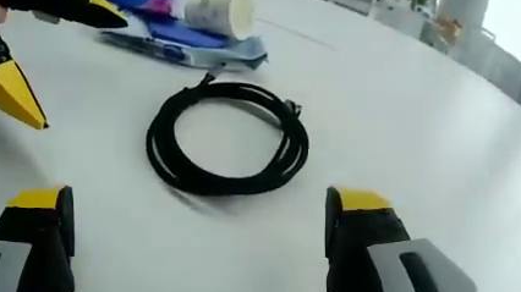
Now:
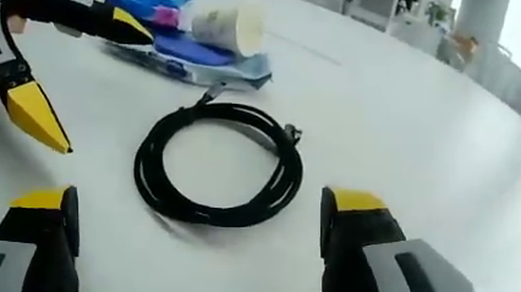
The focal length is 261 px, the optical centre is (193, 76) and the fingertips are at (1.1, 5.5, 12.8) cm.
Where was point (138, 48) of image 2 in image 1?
[134, 35]
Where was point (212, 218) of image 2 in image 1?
[228, 188]
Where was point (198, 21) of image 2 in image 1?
[191, 7]
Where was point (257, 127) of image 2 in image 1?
[260, 104]
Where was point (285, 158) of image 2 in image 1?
[289, 131]
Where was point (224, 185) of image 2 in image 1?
[236, 157]
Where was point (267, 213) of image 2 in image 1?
[280, 180]
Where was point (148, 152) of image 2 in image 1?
[160, 130]
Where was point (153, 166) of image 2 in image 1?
[167, 144]
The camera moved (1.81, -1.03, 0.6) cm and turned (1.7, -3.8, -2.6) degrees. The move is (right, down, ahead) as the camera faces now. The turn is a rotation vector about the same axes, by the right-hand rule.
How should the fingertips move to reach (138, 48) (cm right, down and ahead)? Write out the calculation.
In image 1: (134, 35)
Lens distortion: too large to triangulate
Depth by eye ~ 32.1 cm
Right of the camera ~ -6.8 cm
Down from the camera ~ -3.6 cm
Offset = (right, down, depth) - fingertips = (-6.8, -3.6, 32.1) - (1.1, 5.5, 12.8) = (-7.9, -9.1, 19.3) cm
Is that point where the fingertips would close? no
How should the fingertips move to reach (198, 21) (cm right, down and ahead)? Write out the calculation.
In image 1: (191, 7)
Lens distortion: small
Without the rotation = (191, 7) rotated by (-1.7, 3.8, 2.6) degrees = (211, 15)
Shift in x = 211 - 198 = 13 px
Pixels from centre = 211 - 193 = 18 px
Depth = (focal length * move right - pixels from centre * move ahead) / shift = (261 * 1.81 - 18 * 0.6) / 13 = (472.41 - 10.8) / 13 = 461.61 / 13 = 35.5 cm
Right of the camera ~ 0.8 cm
Down from the camera ~ -7.7 cm
Offset = (right, down, depth) - fingertips = (0.8, -7.7, 35.5) - (1.1, 5.5, 12.8) = (-0.3, -13.2, 22.7) cm
Is that point where the fingertips would close? no
